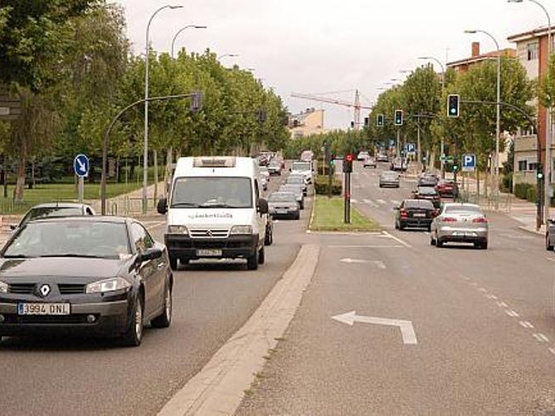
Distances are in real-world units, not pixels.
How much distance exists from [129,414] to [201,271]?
18.5 metres

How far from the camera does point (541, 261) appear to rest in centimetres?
3513

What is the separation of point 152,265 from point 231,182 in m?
13.4

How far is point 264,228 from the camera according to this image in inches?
1231

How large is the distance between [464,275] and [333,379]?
16.7 metres

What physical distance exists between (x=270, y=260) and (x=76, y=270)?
19625mm

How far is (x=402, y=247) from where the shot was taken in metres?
41.9

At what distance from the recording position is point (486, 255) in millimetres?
37928

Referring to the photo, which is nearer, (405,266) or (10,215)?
(405,266)

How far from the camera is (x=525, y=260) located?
117ft

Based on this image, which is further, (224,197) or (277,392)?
(224,197)

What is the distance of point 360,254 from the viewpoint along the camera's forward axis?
3660 cm

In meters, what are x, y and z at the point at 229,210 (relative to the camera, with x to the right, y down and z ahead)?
(-1.04, 0.06, 27.95)

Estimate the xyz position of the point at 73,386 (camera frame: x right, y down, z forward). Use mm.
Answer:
(-1751, 1531, 10951)

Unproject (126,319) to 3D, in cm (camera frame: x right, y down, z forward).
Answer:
(-159, 118, 1341)

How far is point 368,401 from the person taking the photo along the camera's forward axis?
34.2 ft

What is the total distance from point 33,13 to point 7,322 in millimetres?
20917

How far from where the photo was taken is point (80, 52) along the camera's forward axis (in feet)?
253

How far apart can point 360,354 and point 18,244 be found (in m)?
4.07

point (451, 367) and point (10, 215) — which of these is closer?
point (451, 367)

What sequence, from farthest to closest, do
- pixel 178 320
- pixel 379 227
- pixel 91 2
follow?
pixel 379 227, pixel 91 2, pixel 178 320

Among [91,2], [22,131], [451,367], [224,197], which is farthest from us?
[22,131]

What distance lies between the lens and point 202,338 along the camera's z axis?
14.9 metres
